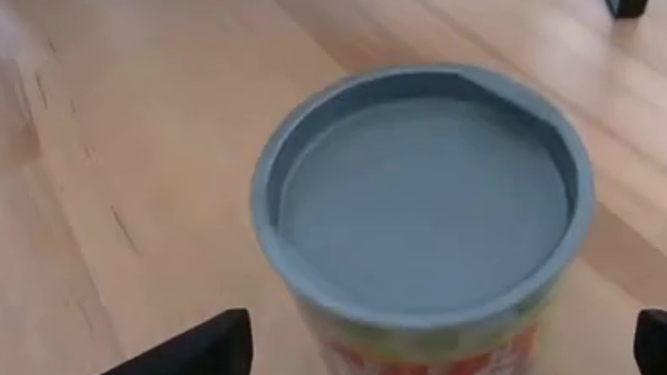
Looking through the camera, the spot at pixel (469, 182) is about 10.2 centimetres away.
When the spot at pixel (608, 130) and the spot at pixel (192, 54) are compared by distance to the camera, the closer is the spot at pixel (608, 130).
The scene depth at the spot at pixel (221, 357) is 9.1 centimetres.
